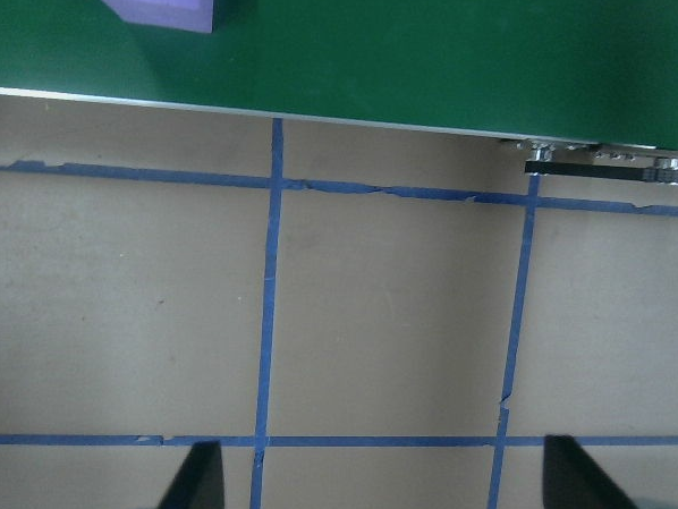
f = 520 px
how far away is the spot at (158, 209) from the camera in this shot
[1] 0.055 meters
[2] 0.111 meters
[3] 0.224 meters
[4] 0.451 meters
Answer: 4
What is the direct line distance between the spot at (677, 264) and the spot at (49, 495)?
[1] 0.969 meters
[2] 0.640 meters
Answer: 2
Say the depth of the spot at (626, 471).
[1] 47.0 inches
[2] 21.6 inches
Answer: 2
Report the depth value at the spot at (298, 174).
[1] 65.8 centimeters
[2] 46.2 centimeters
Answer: 2
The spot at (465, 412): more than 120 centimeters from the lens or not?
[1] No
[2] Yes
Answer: 1
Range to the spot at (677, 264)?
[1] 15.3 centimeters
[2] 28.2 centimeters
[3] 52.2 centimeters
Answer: 3
